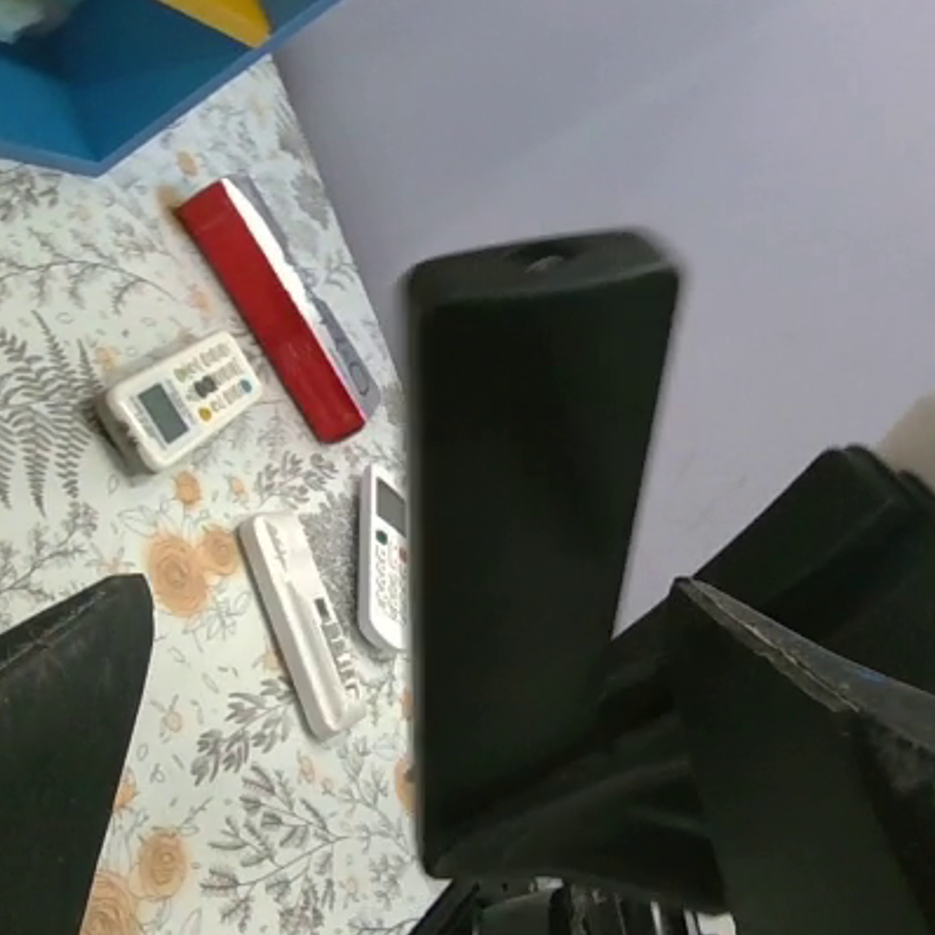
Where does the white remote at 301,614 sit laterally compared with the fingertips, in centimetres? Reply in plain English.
Around 6.5 centimeters left.
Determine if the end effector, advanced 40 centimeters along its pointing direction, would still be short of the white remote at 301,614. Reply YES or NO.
NO
